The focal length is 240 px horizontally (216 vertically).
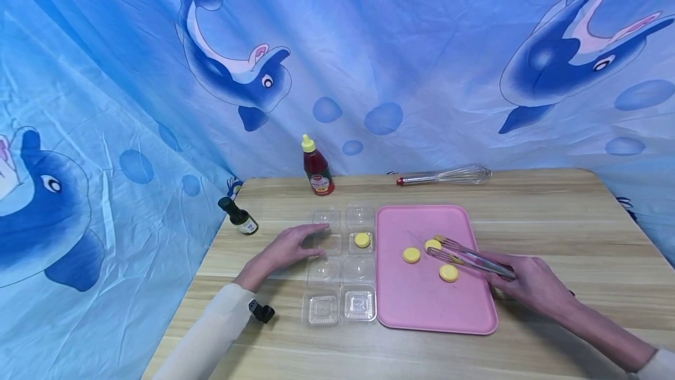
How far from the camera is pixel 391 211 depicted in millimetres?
637

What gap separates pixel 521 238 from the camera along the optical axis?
0.55 metres

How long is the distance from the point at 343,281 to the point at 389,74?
1.574ft

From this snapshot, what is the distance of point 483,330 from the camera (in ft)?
1.44

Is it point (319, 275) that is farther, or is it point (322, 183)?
point (322, 183)

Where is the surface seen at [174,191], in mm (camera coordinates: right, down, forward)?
(-384, 5, 558)

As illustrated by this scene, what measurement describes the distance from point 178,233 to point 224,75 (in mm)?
400

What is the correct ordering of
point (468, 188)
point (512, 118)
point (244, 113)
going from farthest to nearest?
1. point (468, 188)
2. point (244, 113)
3. point (512, 118)

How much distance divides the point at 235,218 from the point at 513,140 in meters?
0.70

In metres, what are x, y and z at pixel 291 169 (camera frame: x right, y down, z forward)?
(-0.165, -0.071, 0.778)

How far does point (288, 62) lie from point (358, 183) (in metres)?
0.40

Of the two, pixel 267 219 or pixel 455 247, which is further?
pixel 267 219

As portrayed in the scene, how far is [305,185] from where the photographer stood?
77.5 cm

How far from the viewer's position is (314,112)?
57.2cm

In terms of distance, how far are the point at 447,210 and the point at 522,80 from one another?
13.05 inches

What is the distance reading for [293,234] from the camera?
521mm

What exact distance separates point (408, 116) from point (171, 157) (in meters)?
0.55

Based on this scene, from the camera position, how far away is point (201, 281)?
1.941 ft

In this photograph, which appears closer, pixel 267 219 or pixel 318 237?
pixel 318 237

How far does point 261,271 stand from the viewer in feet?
1.52

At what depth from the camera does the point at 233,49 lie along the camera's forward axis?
1.484 ft

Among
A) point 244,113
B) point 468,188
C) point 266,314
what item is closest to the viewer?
point 266,314

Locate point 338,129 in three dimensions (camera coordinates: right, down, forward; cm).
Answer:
(-1.3, -16.6, 60.8)
